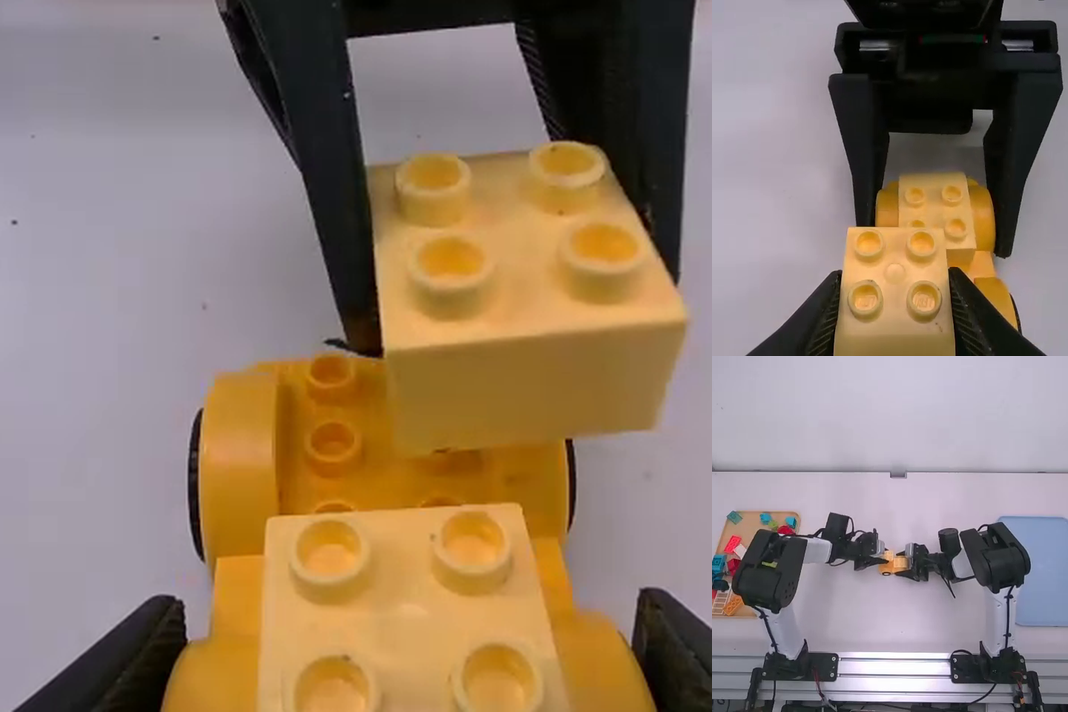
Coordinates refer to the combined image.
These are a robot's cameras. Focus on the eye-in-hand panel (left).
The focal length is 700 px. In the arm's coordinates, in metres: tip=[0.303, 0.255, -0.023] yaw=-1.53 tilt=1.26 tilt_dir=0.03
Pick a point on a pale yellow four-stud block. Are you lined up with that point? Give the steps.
Pale yellow four-stud block: at (407, 657)
Spot straight below the gripper: (407, 637)
Offset right in the picture: about -0.002 m
Offset up in the picture: about -0.013 m
Picture right, in the arm's axes = (cos(yaw), sin(yaw)) = (cos(-1.53), sin(-1.53)) = (0.041, -0.999)
Picture up, in the arm's axes = (-sin(yaw), cos(yaw)) = (0.999, 0.041)
Move = offset right * picture right + offset up * picture up = -0.002 * (0.041, -0.999) + (-0.013) * (0.999, 0.041) = (-0.013, 0.001) m
Target = tip + move = (0.303, 0.255) + (-0.013, 0.001) = (0.290, 0.256) m
Length of the move = sqrt((-0.013)^2 + 0.001^2) = 0.013 m
Lined up (within 0.02 m)? 0.013 < 0.02, so yes
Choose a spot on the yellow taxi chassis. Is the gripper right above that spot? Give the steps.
Yellow taxi chassis: at (242, 462)
Spot straight below the gripper: (407, 637)
Offset right in the picture: about -0.024 m
Offset up in the picture: about 0.019 m
Picture right, in the arm's axes = (cos(yaw), sin(yaw)) = (cos(-1.53), sin(-1.53)) = (0.041, -0.999)
Picture up, in the arm's axes = (-sin(yaw), cos(yaw)) = (0.999, 0.041)
Move = offset right * picture right + offset up * picture up = -0.024 * (0.041, -0.999) + 0.019 * (0.999, 0.041) = (0.018, 0.025) m
Target = tip + move = (0.303, 0.255) + (0.018, 0.025) = (0.321, 0.280) m
Length of the move = sqrt(0.018^2 + 0.025^2) = 0.031 m
Lined up (within 0.02 m)? 0.031 >= 0.02, so no
